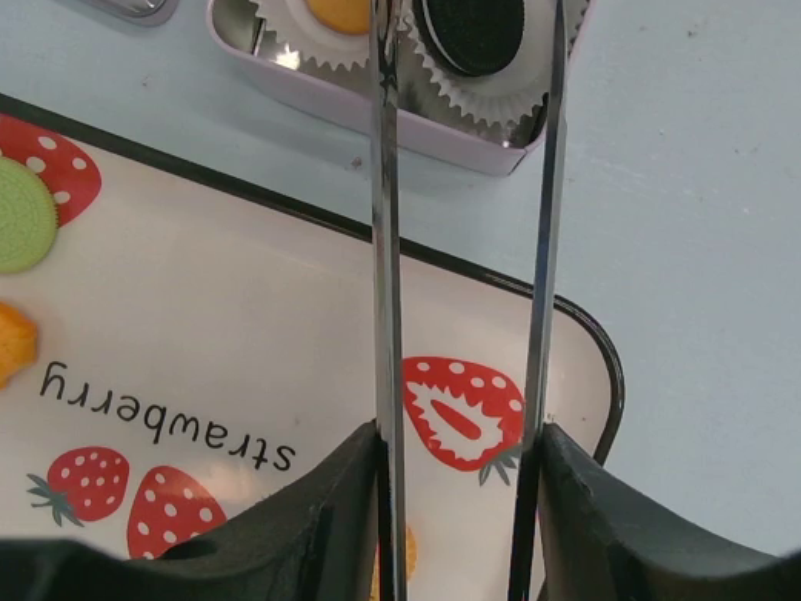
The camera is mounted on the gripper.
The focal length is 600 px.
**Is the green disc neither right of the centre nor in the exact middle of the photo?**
Yes

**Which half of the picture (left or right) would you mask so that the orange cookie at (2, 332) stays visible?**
Right

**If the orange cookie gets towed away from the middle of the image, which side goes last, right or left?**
Right

